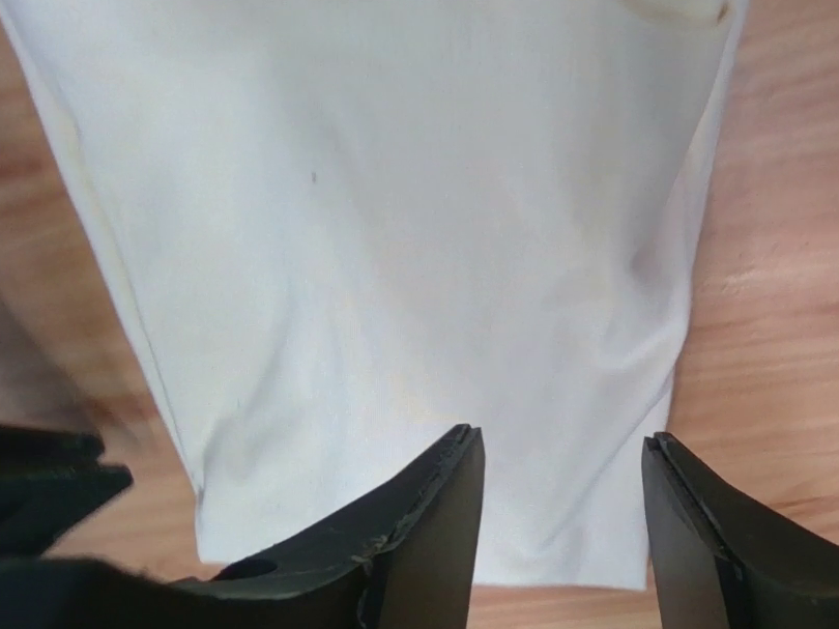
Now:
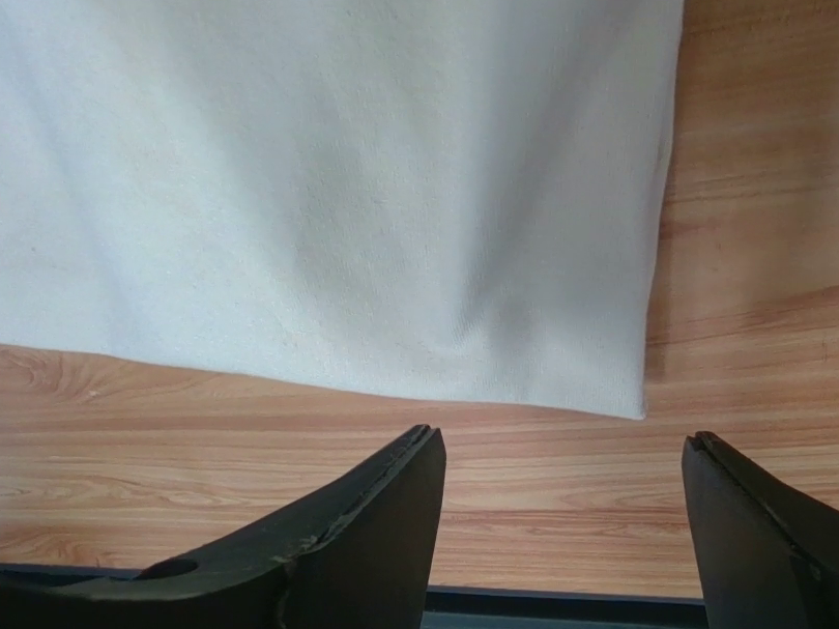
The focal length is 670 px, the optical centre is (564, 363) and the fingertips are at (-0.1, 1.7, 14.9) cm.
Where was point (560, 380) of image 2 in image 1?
[598, 566]
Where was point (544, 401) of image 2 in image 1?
[585, 582]
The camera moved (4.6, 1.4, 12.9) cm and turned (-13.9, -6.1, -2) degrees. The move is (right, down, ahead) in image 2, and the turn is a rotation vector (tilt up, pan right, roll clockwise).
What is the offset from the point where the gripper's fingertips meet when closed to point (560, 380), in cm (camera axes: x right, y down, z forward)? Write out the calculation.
In image 1: (598, 566)
Lens distortion: small
With the camera's turn undone = (598, 566) rotated by (13.9, 6.1, 2) degrees = (663, 401)
Shift in x = 663 − 560 = 103 px
Pixels from centre = 663 − 564 = 99 px
Depth = (focal length × move right − pixels from centre × move ahead) ÷ shift = (670 × 4.6 − 99 × 12.9) ÷ 103 = (3082 − 1277.1) ÷ 103 = 1804.9 ÷ 103 = 17.5 cm
Right of the camera = (x − centre x) × depth ÷ focal length = (560 − 564) × 17.5 ÷ 670 = -0.1 cm
Down from the camera = (y − centre y) × depth ÷ focal length = (380 − 363) × 17.5 ÷ 670 = 0.4 cm
Offset = (right, down, depth) − fingertips = (-0.1, 0.4, 17.5) − (-0.1, 1.7, 14.9) = (0.0, -1.3, 2.6) cm
Between the fingers? no
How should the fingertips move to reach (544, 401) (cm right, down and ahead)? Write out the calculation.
In image 1: (585, 582)
Lens distortion: small
With the camera's turn undone = (585, 582) rotated by (13.9, 6.1, 2) degrees = (650, 415)
Shift in x = 650 − 544 = 106 px
Pixels from centre = 650 − 564 = 86 px
Depth = (focal length × move right − pixels from centre × move ahead) ÷ shift = (670 × 4.6 − 86 × 12.9) ÷ 106 = (3082 − 1109.4) ÷ 106 = 1972.6 ÷ 106 = 18.6 cm
Right of the camera = (x − centre x) × depth ÷ focal length = (544 − 564) × 18.6 ÷ 670 = -0.6 cm
Down from the camera = (y − centre y) × depth ÷ focal length = (401 − 363) × 18.6 ÷ 670 = 1.1 cm
Offset = (right, down, depth) − fingertips = (-0.6, 1.1, 18.6) − (-0.1, 1.7, 14.9) = (-0.5, -0.6, 3.7) cm
Between the fingers? no
